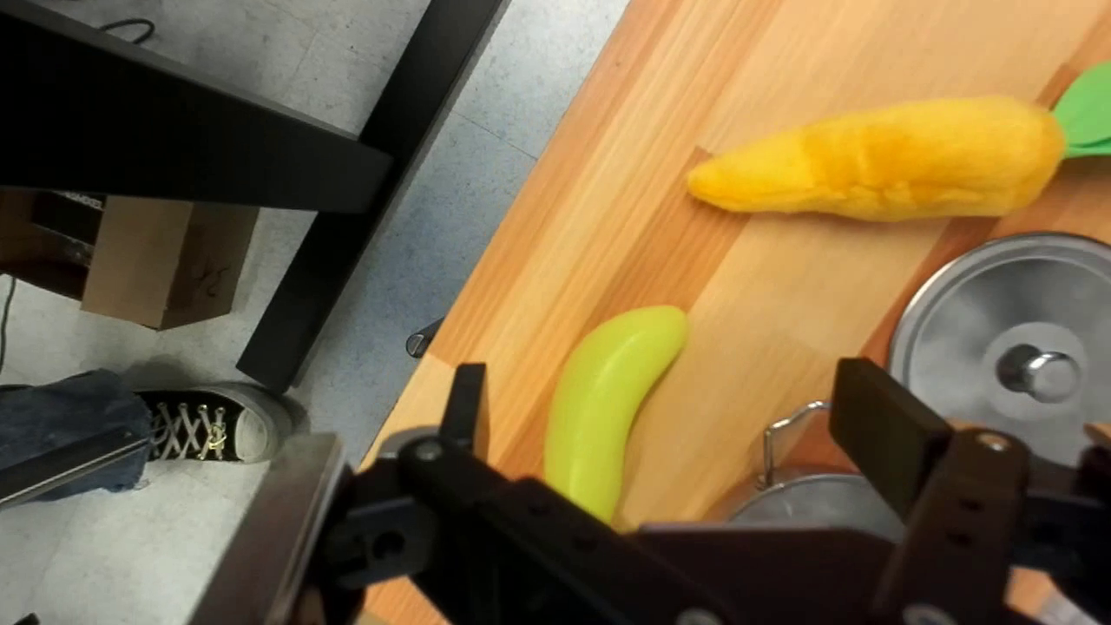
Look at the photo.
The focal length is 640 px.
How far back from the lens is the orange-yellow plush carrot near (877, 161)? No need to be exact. 19 cm
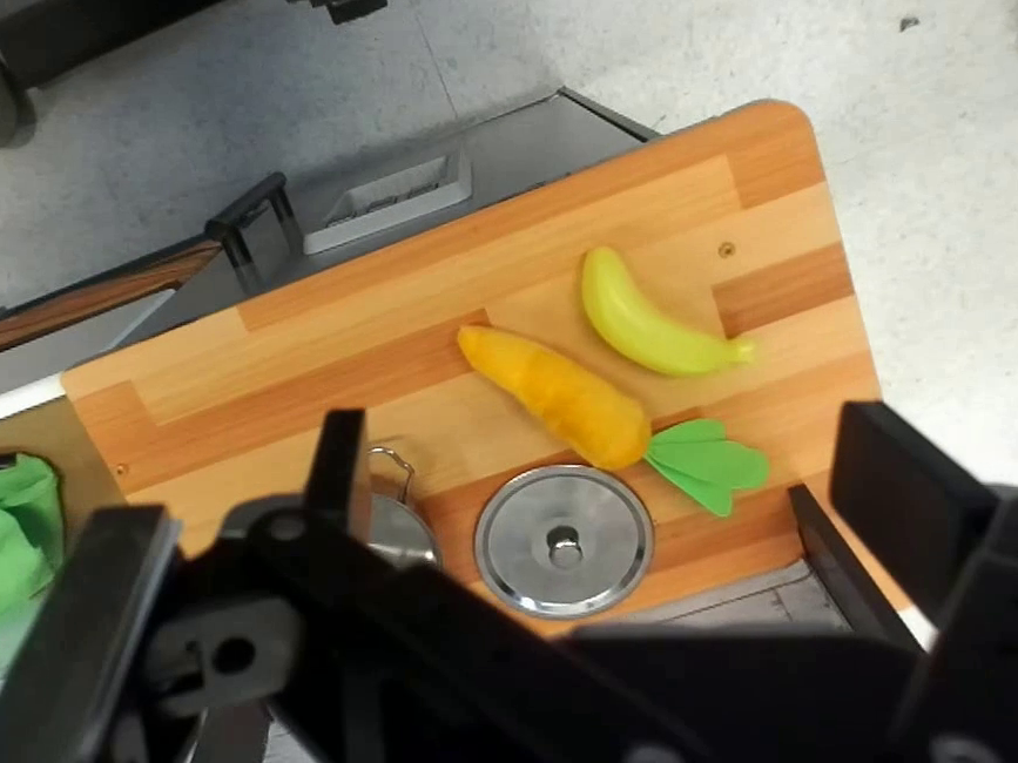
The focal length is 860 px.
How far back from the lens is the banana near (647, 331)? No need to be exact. 42 cm
